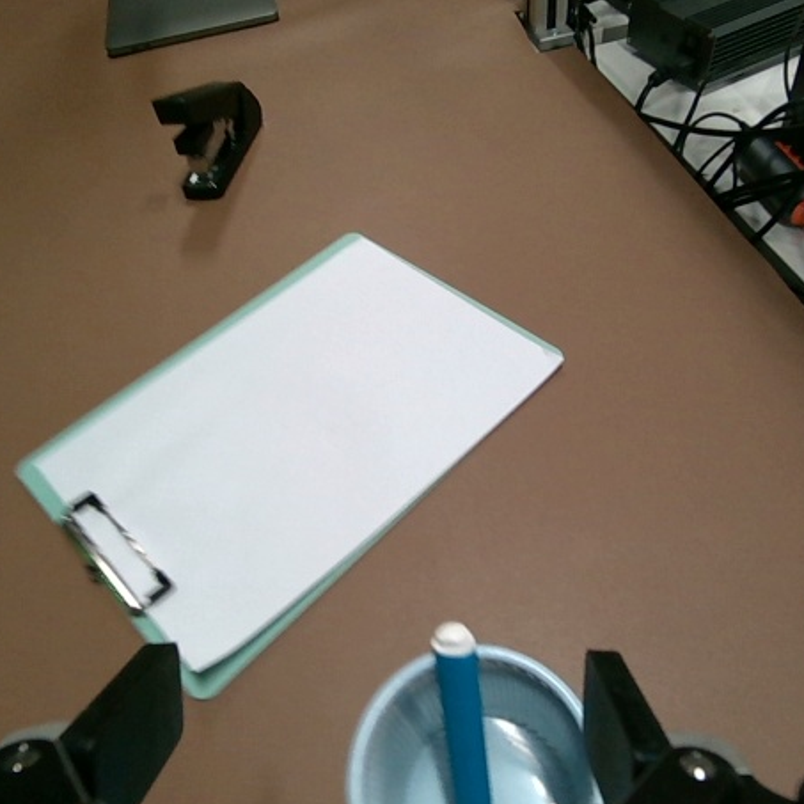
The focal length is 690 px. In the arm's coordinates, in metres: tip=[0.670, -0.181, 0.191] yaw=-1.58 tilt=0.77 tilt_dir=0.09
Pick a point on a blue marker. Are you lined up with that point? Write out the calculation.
Blue marker: at (464, 733)
Spot straight below the gripper: (447, 781)
Offset right in the image ≈ 0.012 m
Offset up in the image ≈ 0.004 m
Image right, in the arm's axes = (cos(yaw), sin(yaw)) = (cos(-1.58), sin(-1.58)) = (-0.009, -1.000)
Image up, in the arm's axes = (-sin(yaw), cos(yaw)) = (1.000, -0.009)
Move = offset right × image right + offset up × image up = 0.012 × (-0.009, -1.000) + 0.004 × (1.000, -0.009) = (0.004, -0.012) m
New position = tip + move = (0.670, -0.181) + (0.004, -0.012) = (0.674, -0.193) m
Distance to move = √(0.004² + (-0.012)²) = 0.013 m
Lined up (within 0.02 m)? 0.013 < 0.02, so yes
